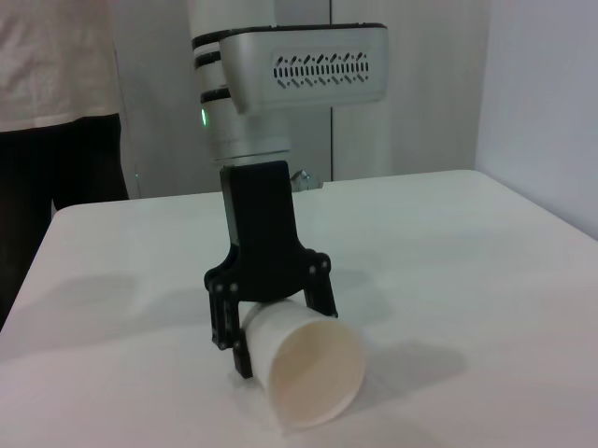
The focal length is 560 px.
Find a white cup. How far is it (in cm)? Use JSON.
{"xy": [308, 361], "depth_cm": 37.7}
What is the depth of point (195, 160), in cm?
200.7
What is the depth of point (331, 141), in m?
2.01
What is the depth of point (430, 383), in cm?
42.0
